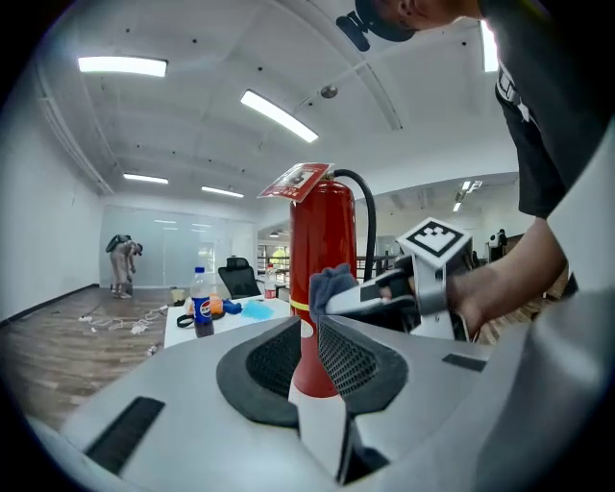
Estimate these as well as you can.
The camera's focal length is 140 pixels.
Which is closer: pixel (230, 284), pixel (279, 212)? Pixel (230, 284) is nearer.
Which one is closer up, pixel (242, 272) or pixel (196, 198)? Pixel (242, 272) is closer to the camera.
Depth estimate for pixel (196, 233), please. It's roughly 4.03 meters from the lens.
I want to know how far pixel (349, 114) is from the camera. That's 2.19 meters.
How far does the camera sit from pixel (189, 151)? Pixel (189, 151) sits about 2.81 meters away.
